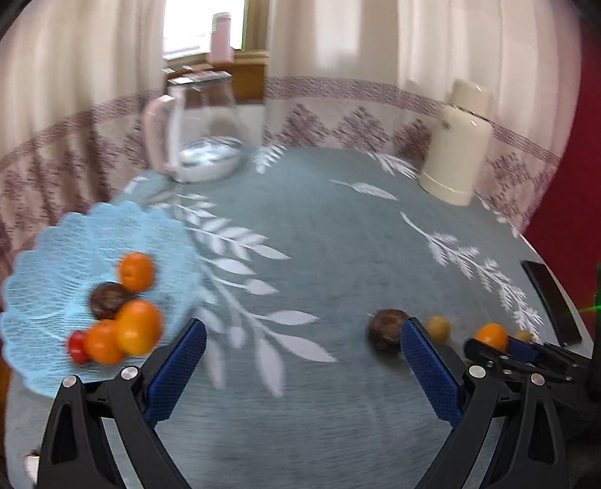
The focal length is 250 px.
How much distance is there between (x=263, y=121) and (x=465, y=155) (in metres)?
0.471

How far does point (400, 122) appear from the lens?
1.862 ft

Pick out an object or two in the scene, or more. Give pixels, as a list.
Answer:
- blue basket (44, 246)

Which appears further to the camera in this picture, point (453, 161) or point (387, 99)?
point (387, 99)

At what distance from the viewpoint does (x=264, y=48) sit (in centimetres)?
55.7

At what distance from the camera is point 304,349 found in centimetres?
18.2

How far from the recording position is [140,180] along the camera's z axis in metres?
0.397

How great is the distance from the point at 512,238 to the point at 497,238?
2.21 inches

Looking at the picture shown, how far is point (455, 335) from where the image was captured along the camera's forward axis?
19.2 centimetres

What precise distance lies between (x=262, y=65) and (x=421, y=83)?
0.416 meters

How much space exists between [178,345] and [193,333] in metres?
0.012

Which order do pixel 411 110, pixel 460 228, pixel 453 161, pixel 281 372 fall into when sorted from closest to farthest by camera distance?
pixel 281 372
pixel 460 228
pixel 453 161
pixel 411 110

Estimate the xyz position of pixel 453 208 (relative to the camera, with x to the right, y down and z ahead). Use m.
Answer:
(0.283, -0.068, 0.390)

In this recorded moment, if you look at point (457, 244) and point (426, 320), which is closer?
point (426, 320)

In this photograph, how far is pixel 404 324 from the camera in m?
0.106

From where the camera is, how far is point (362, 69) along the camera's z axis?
1.561 feet

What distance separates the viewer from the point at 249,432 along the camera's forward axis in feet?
0.410

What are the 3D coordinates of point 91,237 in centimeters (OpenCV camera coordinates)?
(-23.9, -1.0, 20.6)
